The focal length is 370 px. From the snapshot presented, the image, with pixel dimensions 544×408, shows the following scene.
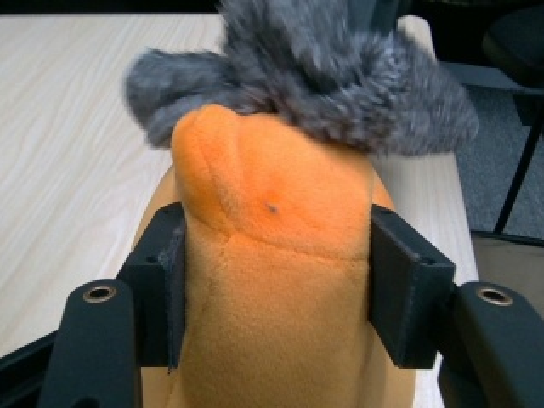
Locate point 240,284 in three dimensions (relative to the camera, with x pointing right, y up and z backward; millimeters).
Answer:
(-7, -18, -81)

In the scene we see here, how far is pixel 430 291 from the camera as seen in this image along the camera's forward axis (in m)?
0.072

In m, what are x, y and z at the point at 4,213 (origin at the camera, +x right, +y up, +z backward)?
(-0.205, -0.007, -0.264)

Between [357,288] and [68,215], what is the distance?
24.5 centimetres

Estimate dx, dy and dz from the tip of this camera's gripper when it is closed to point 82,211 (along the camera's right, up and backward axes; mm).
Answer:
(-141, 2, -150)

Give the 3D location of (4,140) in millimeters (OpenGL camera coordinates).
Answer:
(-248, 59, -320)

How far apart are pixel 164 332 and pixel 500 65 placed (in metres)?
0.350

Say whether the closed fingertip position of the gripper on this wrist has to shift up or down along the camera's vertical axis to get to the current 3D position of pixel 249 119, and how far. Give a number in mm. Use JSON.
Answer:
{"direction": "up", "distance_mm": 29}

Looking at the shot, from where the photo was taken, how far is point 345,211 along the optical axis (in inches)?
3.54

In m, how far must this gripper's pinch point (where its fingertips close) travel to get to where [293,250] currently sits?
0.031

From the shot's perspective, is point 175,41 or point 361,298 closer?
point 361,298

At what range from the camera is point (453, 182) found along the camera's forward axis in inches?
10.73

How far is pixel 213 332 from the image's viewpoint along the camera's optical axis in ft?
0.262

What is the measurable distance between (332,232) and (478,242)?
34.4 cm

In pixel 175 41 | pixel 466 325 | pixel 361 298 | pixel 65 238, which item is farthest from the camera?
pixel 175 41

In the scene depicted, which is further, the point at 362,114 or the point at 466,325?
the point at 362,114

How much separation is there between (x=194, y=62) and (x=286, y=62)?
1.94 inches

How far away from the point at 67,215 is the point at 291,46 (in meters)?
0.237

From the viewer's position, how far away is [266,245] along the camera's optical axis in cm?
8.3

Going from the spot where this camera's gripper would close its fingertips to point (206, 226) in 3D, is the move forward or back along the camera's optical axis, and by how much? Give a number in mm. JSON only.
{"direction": "back", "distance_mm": 29}

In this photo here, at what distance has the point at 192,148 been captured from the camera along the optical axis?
83 millimetres

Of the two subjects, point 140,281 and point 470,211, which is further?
point 470,211

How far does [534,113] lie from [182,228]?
1580 mm

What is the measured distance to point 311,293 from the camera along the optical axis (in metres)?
0.082

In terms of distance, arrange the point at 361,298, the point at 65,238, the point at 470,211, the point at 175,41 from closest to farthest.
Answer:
the point at 361,298 < the point at 65,238 < the point at 175,41 < the point at 470,211

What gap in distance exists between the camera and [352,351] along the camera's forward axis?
8.5 cm

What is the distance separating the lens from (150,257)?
2.80 inches
